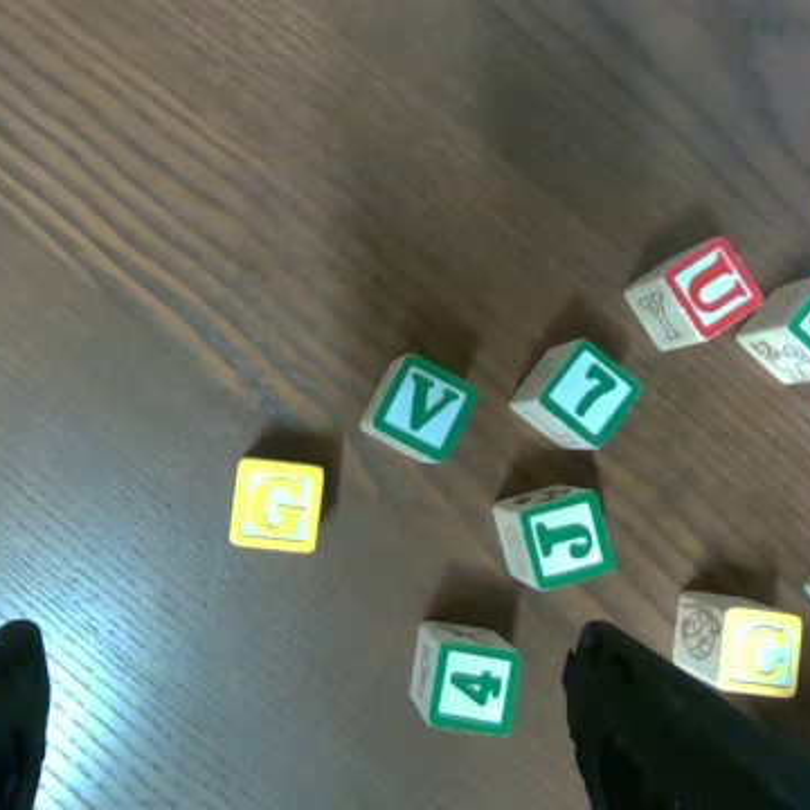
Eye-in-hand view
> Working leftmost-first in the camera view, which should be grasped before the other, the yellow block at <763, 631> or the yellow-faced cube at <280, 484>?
the yellow-faced cube
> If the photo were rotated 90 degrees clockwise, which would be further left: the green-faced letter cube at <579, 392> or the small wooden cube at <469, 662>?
the small wooden cube
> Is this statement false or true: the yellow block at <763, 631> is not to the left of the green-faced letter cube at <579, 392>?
true
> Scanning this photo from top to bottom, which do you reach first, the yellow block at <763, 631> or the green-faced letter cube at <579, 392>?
the green-faced letter cube
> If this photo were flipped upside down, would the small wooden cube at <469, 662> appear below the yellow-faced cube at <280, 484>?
no
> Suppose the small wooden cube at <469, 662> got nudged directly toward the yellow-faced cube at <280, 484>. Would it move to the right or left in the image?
left
